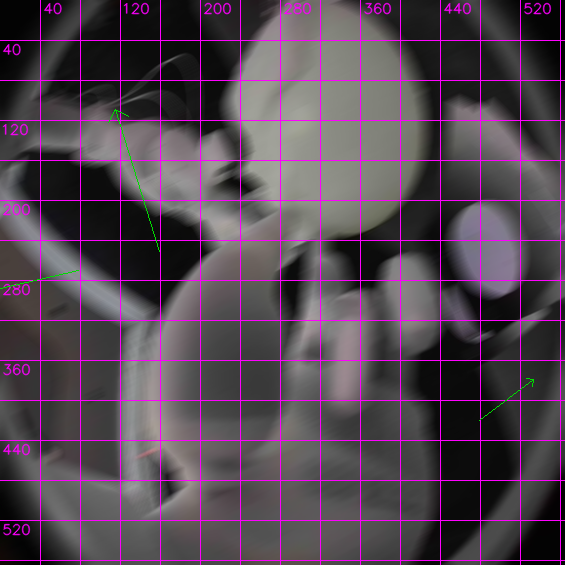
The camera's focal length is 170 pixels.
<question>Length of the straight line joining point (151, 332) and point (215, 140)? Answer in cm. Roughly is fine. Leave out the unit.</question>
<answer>174</answer>
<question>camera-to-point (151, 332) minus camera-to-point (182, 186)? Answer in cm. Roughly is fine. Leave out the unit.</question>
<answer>110</answer>
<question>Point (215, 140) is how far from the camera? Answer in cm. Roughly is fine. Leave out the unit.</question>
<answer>21</answer>
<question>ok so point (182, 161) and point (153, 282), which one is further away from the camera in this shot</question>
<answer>point (153, 282)</answer>
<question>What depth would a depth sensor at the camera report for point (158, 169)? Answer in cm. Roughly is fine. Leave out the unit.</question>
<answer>19</answer>
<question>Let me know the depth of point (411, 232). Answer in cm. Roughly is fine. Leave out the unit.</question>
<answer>21</answer>
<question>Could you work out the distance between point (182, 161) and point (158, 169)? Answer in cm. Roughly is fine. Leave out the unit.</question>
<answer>4</answer>
